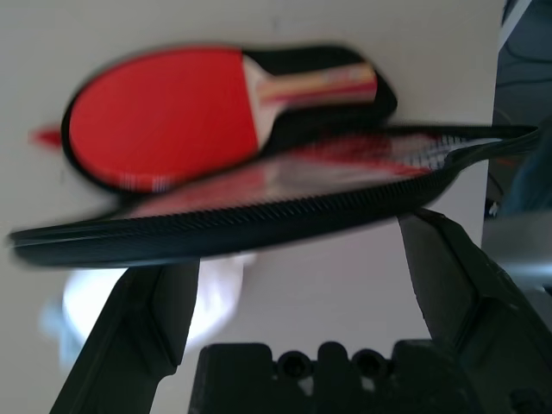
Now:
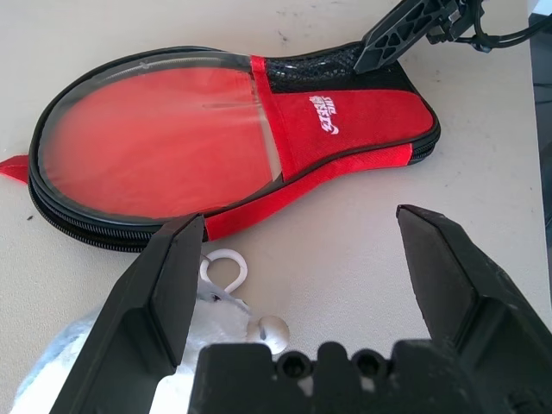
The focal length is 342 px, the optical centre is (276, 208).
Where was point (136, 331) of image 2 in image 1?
on the gripper
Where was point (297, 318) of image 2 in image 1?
[280, 265]
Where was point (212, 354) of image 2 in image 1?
on the gripper
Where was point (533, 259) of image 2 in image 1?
[482, 222]
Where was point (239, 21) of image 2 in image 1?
[241, 12]
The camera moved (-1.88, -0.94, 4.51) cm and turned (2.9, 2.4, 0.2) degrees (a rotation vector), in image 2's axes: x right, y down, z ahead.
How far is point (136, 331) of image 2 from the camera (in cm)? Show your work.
Same point in image 1: it moves with the camera, so can't triangulate
Depth by eye ~ 7.5 cm
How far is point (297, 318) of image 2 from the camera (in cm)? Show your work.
Same point in image 1: (280, 265)
Lens distortion: small
Corrected for the turn = (280, 265) rotated by (-2.9, -2.4, -0.2) degrees = (266, 283)
Disparity in y = 283 - 318 = -35 px
Pixels from centre = 283 - 208 = 75 px
Depth = (focal length * move down - pixels from centre * move ahead) / disparity = (342 * (-0.94) - 75 * 4.51) / (-35) = (-321.48 - 338.25) / (-35) = -659.73 / (-35) = 18.8 cm
